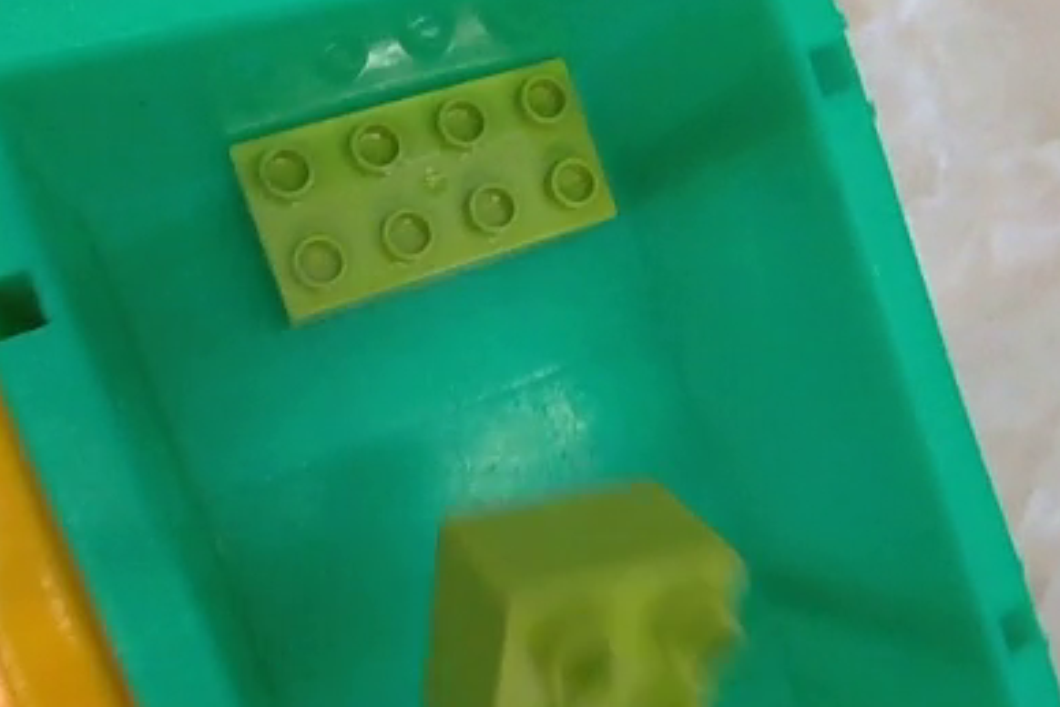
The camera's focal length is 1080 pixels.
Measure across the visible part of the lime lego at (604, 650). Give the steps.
Actual span ≈ 3.8 cm
Opposite edges: (428, 682), (740, 627)
Apparent span = √((740 - 428)² + (682 - 627)²) = 317 px
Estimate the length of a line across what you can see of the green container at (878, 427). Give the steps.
Actual span ≈ 11.8 cm
Opposite edges: (89, 581), (923, 283)
Apparent span = √((923 - 89)² + (581 - 283)²) = 886 px
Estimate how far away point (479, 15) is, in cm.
15.5
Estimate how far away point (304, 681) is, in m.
0.200
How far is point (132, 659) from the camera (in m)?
0.121
